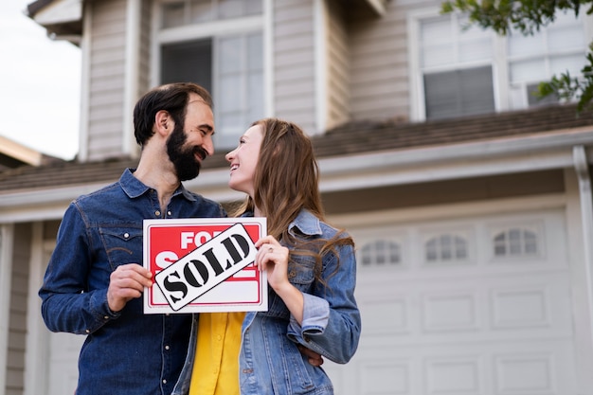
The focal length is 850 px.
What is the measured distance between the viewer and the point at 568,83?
17.8 ft

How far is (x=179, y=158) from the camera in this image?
10.5ft

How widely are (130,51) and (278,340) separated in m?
8.15

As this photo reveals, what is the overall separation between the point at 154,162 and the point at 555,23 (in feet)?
24.1

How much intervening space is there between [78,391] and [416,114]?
7420 millimetres

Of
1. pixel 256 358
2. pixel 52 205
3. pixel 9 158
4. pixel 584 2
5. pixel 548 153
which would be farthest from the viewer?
pixel 9 158

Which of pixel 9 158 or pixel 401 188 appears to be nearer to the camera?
pixel 401 188

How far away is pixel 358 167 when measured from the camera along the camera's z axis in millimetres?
7668

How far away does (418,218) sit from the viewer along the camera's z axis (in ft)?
26.6

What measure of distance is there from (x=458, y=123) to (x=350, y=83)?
2086 mm

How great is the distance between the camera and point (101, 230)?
3027mm

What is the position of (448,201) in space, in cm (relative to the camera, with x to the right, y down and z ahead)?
(143, 4, 802)

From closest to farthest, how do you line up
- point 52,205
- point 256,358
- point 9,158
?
1. point 256,358
2. point 52,205
3. point 9,158

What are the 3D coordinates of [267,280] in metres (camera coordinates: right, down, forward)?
(-0.09, 0.27, 2.73)

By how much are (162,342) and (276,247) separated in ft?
1.95

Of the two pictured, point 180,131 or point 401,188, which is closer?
point 180,131

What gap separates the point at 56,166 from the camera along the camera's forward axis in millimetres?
10125

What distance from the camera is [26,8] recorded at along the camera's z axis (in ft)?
35.4

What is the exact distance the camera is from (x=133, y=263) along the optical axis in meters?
2.93

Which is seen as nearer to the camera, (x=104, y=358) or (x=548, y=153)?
(x=104, y=358)

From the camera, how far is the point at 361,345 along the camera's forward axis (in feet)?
26.5

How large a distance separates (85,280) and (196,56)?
7821mm

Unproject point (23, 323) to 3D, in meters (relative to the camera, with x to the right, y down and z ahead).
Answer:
(-2.99, 1.38, 9.32)
